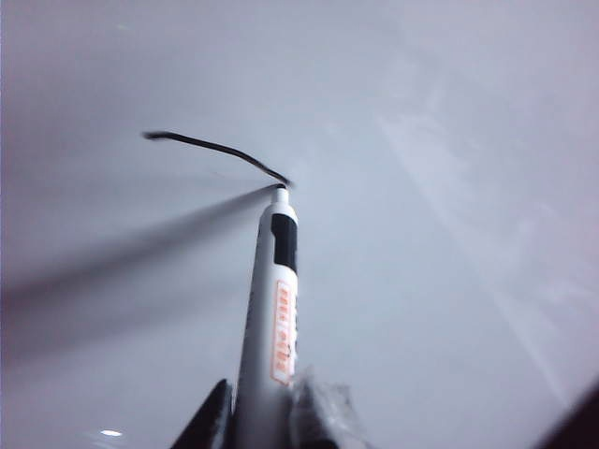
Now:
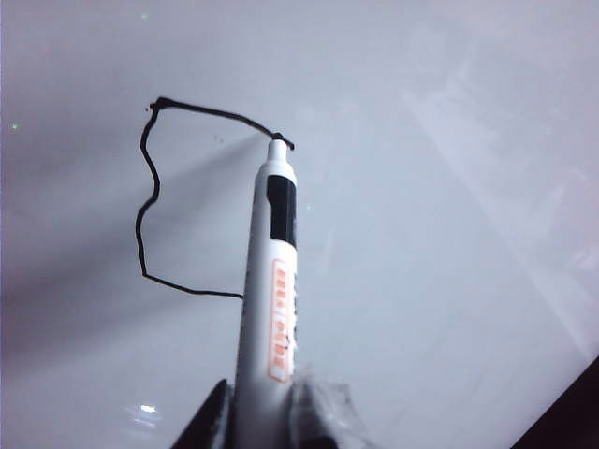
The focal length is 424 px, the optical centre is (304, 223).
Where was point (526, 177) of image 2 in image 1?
[516, 227]
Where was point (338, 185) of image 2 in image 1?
[333, 223]
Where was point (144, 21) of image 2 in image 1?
[150, 48]
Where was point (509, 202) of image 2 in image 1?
[498, 250]
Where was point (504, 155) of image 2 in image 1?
[497, 205]
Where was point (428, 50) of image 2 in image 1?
[431, 100]
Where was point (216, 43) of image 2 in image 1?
[223, 76]
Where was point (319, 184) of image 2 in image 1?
[314, 221]
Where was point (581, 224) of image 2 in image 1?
[565, 274]
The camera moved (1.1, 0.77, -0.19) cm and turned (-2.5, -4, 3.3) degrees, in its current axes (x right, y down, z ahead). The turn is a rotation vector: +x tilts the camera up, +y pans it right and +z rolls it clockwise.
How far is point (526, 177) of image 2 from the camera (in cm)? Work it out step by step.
Match in image 1: (516, 227)
Lens distortion: small
With the camera's turn undone = (516, 227) rotated by (2.5, 4, -3.3) degrees = (554, 195)
Shift in x = 554 - 526 = 28 px
Pixels from centre = 554 - 304 = 250 px
Depth = (focal length × move right - pixels from centre × move ahead) / shift = (424 × 1.1 - 250 × (-0.19)) / 28 = (466.4 - (-47.5)) / 28 = 513.9 / 28 = 18.4 cm
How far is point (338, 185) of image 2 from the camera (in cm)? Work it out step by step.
Match in image 1: (333, 223)
Lens distortion: small
With the camera's turn undone = (333, 223) rotated by (2.5, 4, -3.3) degrees = (362, 202)
Shift in x = 362 - 338 = 24 px
Pixels from centre = 362 - 304 = 58 px
Depth = (focal length × move right - pixels from centre × move ahead) / shift = (424 × 1.1 - 58 × (-0.19)) / 24 = (466.4 - (-11.02)) / 24 = 477.42 / 24 = 19.9 cm
